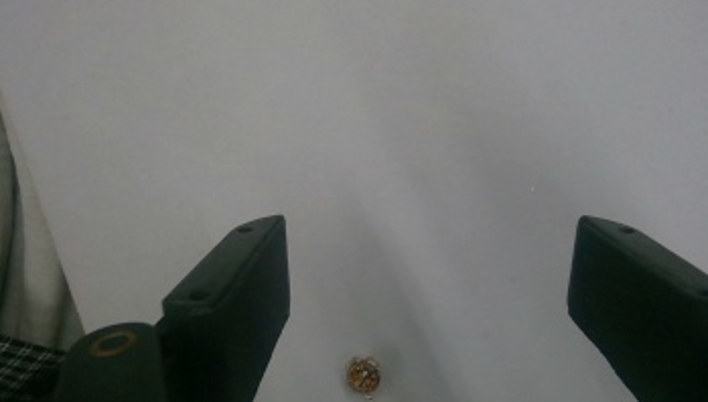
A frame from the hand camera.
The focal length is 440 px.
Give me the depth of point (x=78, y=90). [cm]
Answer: 18.1 centimetres
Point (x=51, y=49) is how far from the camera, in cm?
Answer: 18.5 centimetres
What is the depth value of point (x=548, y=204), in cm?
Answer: 16.6 centimetres
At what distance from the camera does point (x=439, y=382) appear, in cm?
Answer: 15.2 centimetres
